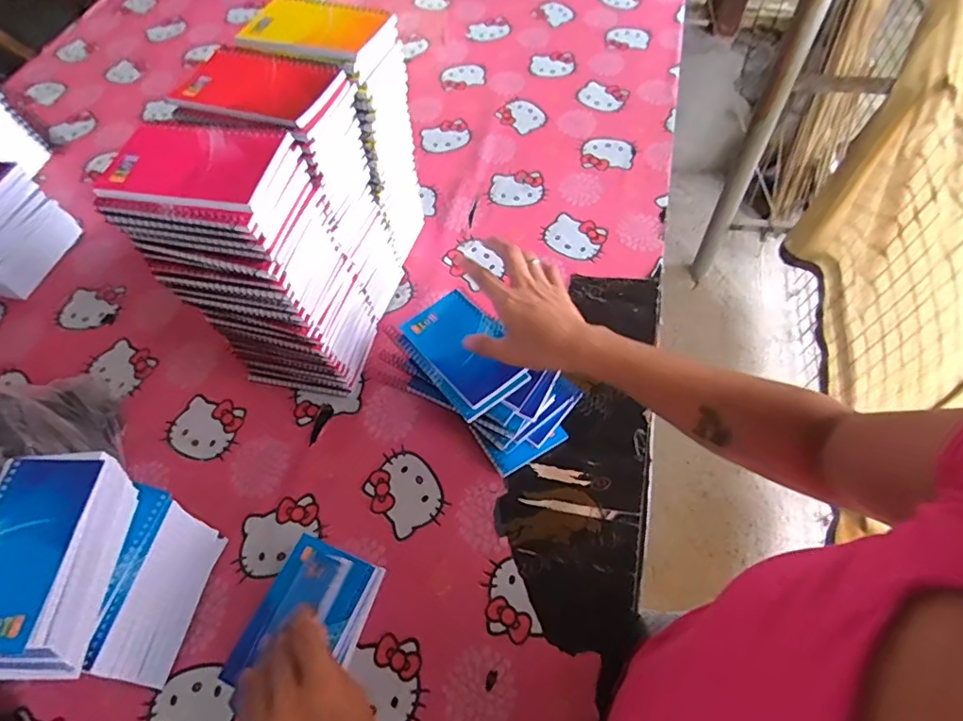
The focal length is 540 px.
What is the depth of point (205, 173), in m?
0.40
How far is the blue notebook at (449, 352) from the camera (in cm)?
57.0
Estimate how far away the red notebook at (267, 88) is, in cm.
46.1
